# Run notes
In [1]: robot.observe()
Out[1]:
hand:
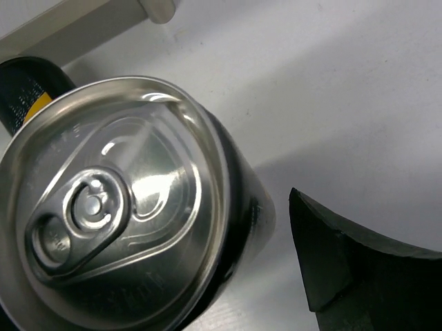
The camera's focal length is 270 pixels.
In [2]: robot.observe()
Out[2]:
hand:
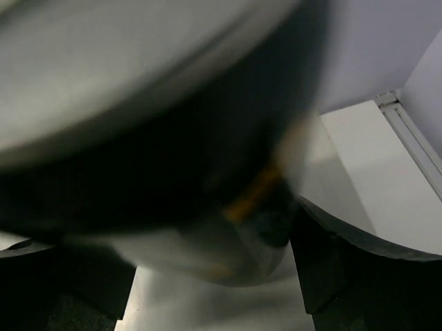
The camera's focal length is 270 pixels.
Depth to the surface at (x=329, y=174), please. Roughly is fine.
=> 53cm
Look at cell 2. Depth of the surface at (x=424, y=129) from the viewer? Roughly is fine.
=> 56cm
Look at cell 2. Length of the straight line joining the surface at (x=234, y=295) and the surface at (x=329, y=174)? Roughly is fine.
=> 29cm
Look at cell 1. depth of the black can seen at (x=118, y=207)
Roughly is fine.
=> 9cm
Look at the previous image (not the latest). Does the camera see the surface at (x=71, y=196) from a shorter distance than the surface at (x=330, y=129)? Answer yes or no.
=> Yes
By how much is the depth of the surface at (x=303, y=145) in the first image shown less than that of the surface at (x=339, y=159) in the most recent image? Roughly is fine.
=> 35cm
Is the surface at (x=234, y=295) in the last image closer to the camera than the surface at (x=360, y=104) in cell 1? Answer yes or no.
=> No
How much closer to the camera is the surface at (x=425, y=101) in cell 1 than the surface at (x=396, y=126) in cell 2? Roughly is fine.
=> 38cm
